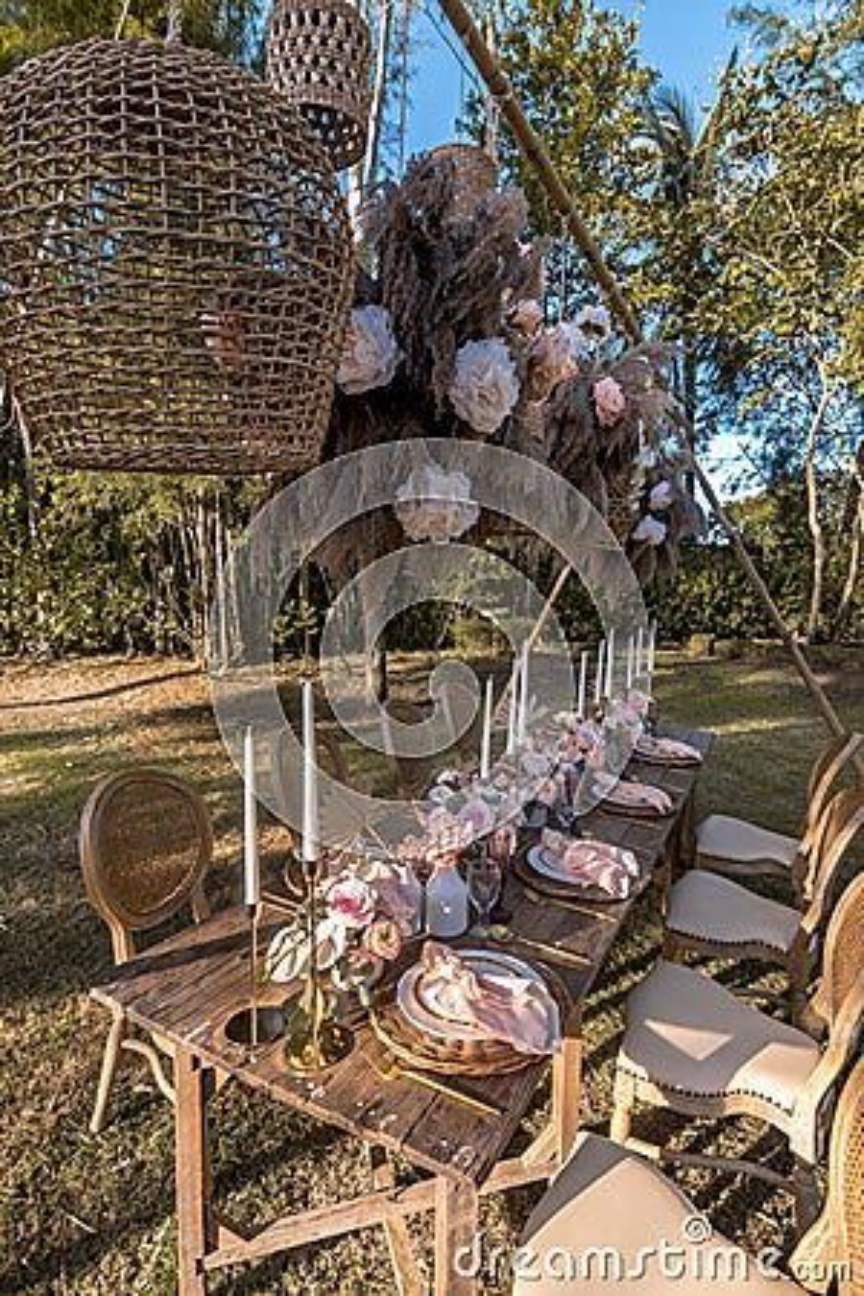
Measure the brass candlestick holder at (315, 1000) to the white taper candle at (249, 822), straight line. Round it. -> distance from the brass candlestick holder at (315, 1000) to the white taper candle at (249, 822) is roughly 1 ft
How far off is the blush flower arrangement at (347, 925) from whoever took this picture? Round it. -> Measured from the camera, the blush flower arrangement at (347, 925) is 4 ft away.
Depth to the surface at (430, 1041), please. Round it. -> Along the camera's viewing axis, the surface at (430, 1041) is 4 ft out.
